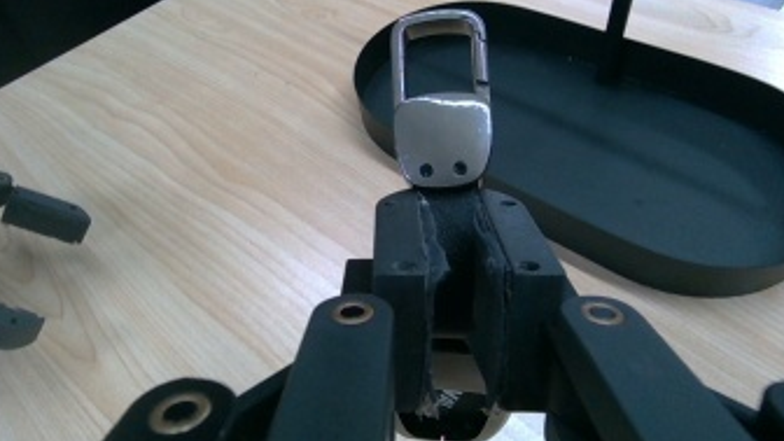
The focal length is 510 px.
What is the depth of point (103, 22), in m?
1.107
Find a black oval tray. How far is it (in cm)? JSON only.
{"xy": [673, 166], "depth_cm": 30.5}
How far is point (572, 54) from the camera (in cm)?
36.9
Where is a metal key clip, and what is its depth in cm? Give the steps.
Pixel: (442, 122)
Edges: (438, 10), (445, 185)
Span in the image = √((445 − 438)² + (185 − 10)²) = 175 px
Real span ≈ 3.4 cm
Depth = focal length × real span ÷ span in the image = 510 × 3.4 ÷ 175 = 9.9 cm
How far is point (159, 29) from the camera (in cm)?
46.4
